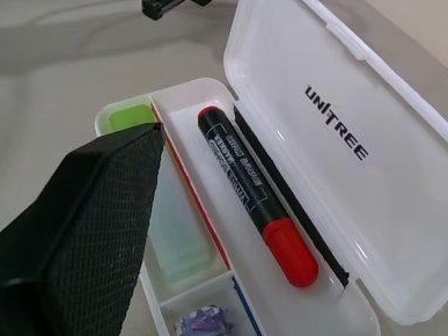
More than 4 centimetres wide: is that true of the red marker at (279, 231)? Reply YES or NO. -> NO
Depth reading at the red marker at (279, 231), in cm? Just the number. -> 23.5
